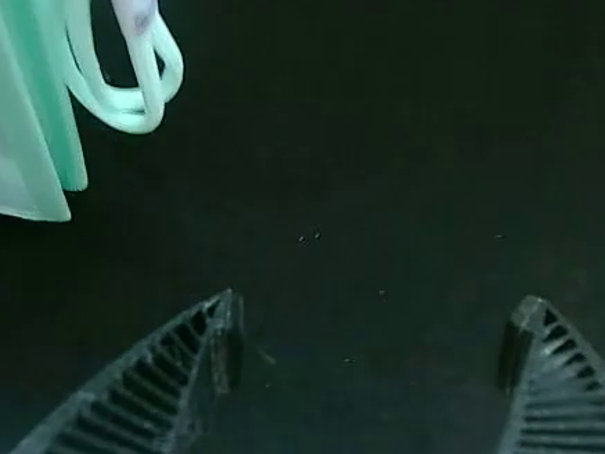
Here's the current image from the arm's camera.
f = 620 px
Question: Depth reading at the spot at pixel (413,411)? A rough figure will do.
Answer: 251mm

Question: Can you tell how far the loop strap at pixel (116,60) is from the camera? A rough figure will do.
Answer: 265mm

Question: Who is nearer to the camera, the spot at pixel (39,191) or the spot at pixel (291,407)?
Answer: The spot at pixel (39,191)

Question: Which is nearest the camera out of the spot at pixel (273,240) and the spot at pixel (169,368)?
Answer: The spot at pixel (169,368)

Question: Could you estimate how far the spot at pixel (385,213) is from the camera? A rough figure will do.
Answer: 269mm

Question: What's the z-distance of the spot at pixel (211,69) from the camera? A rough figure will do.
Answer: 272mm

